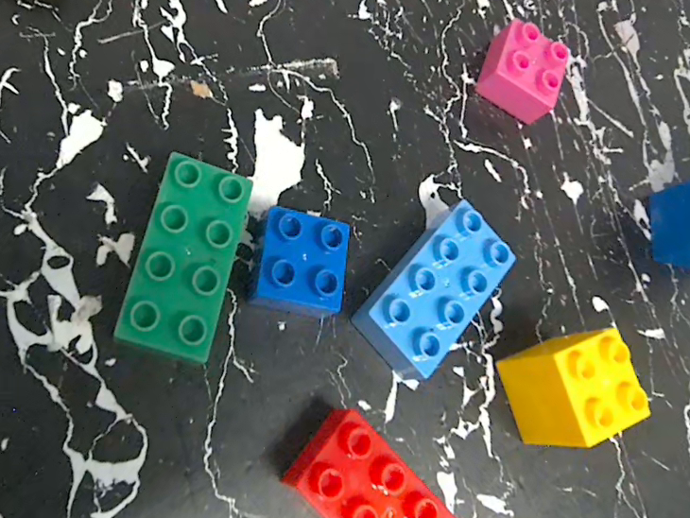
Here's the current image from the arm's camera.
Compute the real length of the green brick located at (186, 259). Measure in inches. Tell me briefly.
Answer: Probably 2.5 inches.
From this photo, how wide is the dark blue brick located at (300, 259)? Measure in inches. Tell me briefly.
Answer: I'd put it at 1.3 inches.
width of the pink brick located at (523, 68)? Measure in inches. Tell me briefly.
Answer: roughly 1.4 inches
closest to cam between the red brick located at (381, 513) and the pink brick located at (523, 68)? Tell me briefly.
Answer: the red brick
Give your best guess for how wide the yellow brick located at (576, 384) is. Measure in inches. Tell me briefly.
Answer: Roughly 1.9 inches.
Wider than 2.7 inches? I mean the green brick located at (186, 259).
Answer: nope
